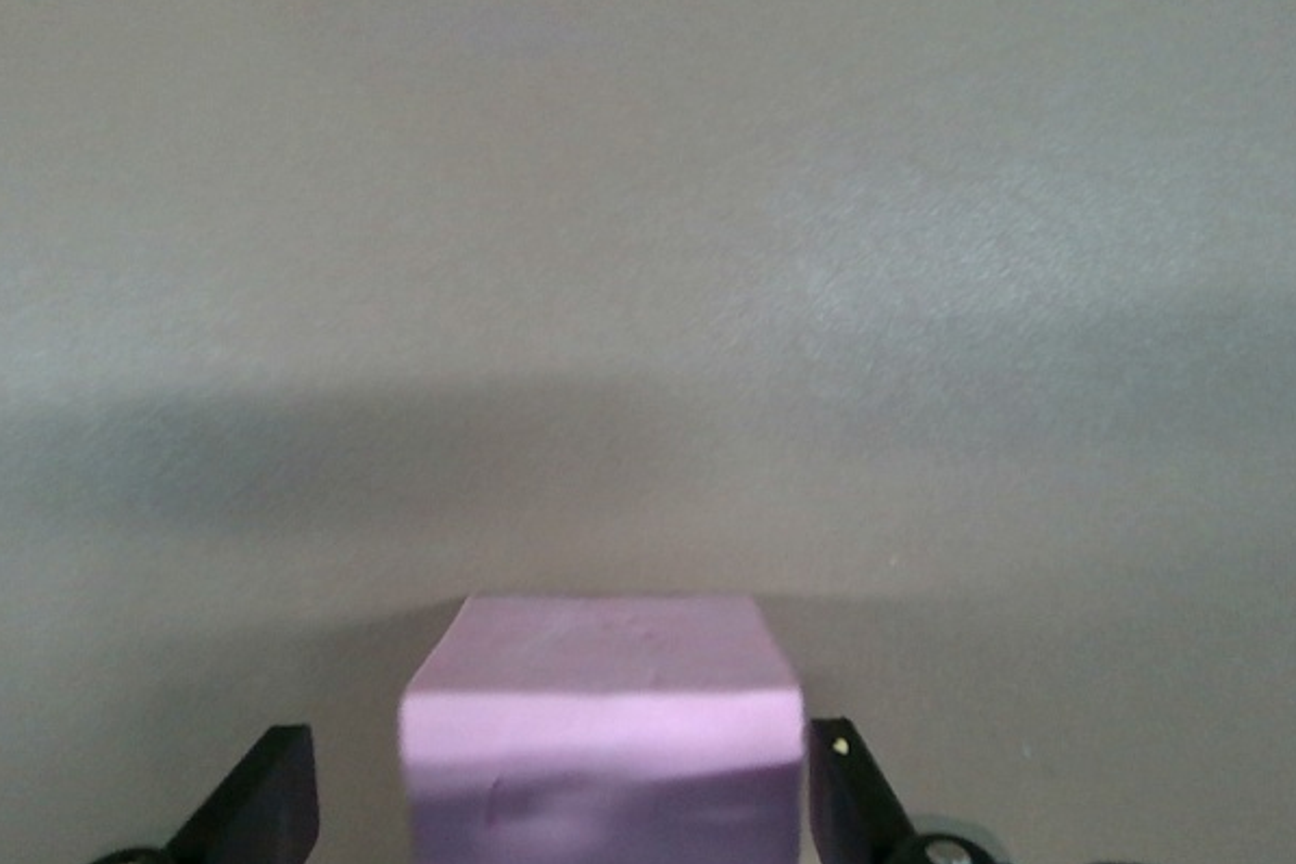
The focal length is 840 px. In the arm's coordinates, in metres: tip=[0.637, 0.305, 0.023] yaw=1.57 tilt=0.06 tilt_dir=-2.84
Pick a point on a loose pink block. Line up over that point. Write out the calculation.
Loose pink block: pixel (604, 782)
Where the gripper would land: (564, 732)
Error right in the image ≈ 0.008 m
Error up in the image ≈ 0.007 m, after correcting for the viewing angle (in raw pixels, the point is below the landing spot)
Image right, in the arm's axes = (cos(yaw), sin(yaw)) = (cos(1.57), sin(1.57)) = (0.001, 1.000)
Image up, in the arm's axes = (-sin(yaw), cos(yaw)) = (-1.000, 0.001)
Move = error right × image right + error up × image up = 0.008 × (0.001, 1.000) + 0.007 × (-1.000, 0.001) = (-0.007, 0.008) m
New position = tip + move = (0.637, 0.305) + (-0.007, 0.008) = (0.630, 0.313) m
Distance to move = √((-0.007)² + 0.008²) = 0.011 m
Lined up already (within 0.02 m)? 0.011 < 0.02, so yes
